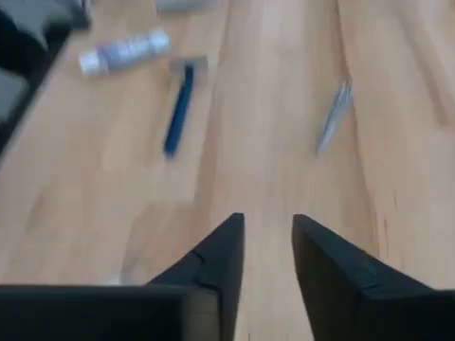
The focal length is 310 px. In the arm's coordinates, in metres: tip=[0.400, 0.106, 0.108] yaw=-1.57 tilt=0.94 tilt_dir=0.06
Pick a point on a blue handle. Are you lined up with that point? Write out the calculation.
Blue handle: at (176, 124)
Spot straight below the gripper: (276, 293)
Gap right in the picture ≈ -0.084 m
Gap up in the picture ≈ 0.148 m
Picture right, in the arm's axes = (cos(yaw), sin(yaw)) = (cos(-1.57), sin(-1.57)) = (0.001, -1.000)
Picture up, in the arm's axes = (-sin(yaw), cos(yaw)) = (1.000, 0.001)
Move = gap right × picture right + gap up × picture up = -0.084 × (0.001, -1.000) + 0.148 × (1.000, 0.001) = (0.148, 0.084) m
New position = tip + move = (0.400, 0.106) + (0.148, 0.084) = (0.548, 0.190) m
Distance to move = √(0.148² + 0.084²) = 0.170 m
Lined up (within 0.02 m)? 0.170 ≥ 0.02, so no
